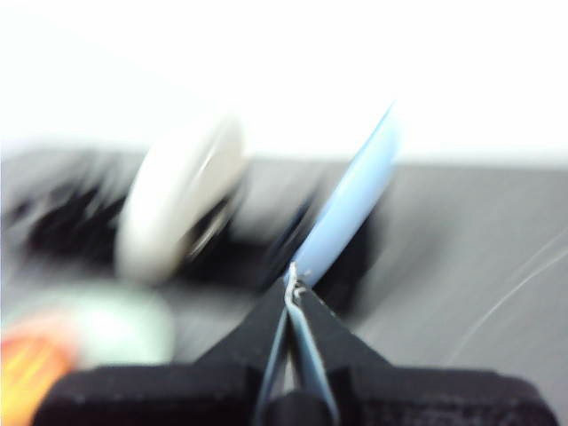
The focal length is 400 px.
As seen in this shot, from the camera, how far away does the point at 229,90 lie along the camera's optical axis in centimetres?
74.6

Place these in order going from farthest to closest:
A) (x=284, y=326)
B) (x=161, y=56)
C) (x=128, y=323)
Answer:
(x=161, y=56) > (x=128, y=323) > (x=284, y=326)

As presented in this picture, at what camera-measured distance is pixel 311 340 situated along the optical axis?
89 millimetres

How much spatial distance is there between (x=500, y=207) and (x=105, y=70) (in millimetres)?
745

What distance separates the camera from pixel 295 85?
0.712 meters

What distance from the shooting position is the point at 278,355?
0.325ft

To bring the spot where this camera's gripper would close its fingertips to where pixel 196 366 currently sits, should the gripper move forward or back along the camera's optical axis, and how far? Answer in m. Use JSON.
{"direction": "back", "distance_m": 0.076}

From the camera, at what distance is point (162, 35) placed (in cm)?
72.7

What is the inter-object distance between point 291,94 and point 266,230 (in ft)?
1.040

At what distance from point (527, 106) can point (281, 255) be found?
48.1 centimetres

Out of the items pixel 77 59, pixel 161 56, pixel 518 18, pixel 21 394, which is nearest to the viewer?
pixel 21 394

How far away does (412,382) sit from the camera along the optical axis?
5.6 cm

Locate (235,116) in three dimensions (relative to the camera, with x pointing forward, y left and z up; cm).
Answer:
(38.8, 5.4, 9.2)

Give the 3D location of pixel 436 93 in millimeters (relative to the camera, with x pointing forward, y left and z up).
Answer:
(645, -233, 190)

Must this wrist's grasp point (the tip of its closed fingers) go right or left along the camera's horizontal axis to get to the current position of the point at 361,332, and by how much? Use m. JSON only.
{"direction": "right", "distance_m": 0.061}

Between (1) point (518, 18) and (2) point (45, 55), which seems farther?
(2) point (45, 55)

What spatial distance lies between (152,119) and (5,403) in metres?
0.654

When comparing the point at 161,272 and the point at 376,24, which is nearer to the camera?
the point at 161,272

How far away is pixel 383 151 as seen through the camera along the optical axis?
0.276m

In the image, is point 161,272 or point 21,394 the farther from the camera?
point 161,272

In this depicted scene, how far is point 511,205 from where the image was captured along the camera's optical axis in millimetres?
510

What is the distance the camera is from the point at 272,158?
73.3 cm

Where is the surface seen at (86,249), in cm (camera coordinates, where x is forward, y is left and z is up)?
(43.6, 22.2, -4.1)

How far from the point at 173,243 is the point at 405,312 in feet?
0.721

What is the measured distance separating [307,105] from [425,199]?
0.955ft

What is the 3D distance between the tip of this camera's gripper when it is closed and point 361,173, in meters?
0.153

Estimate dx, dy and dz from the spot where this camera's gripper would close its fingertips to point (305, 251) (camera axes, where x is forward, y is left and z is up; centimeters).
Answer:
(14.8, -1.0, -0.2)
